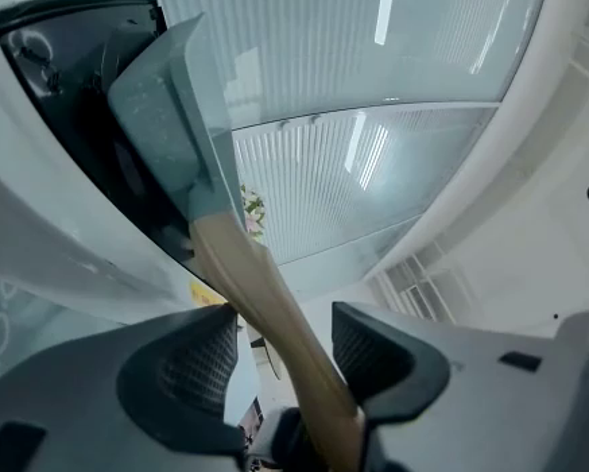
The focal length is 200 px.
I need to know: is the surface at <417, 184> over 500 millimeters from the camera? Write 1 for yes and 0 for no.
1
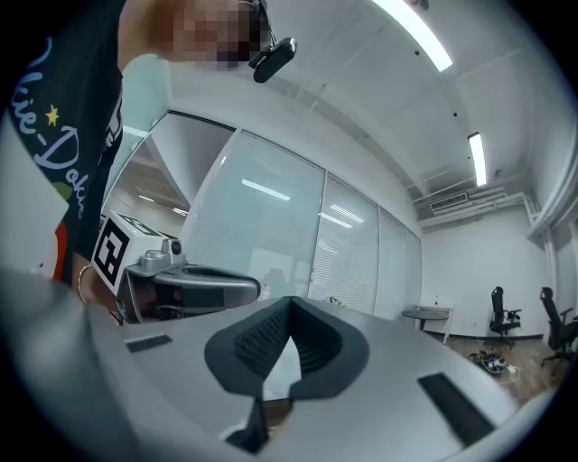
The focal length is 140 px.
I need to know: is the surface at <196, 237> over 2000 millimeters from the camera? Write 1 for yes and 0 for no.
0
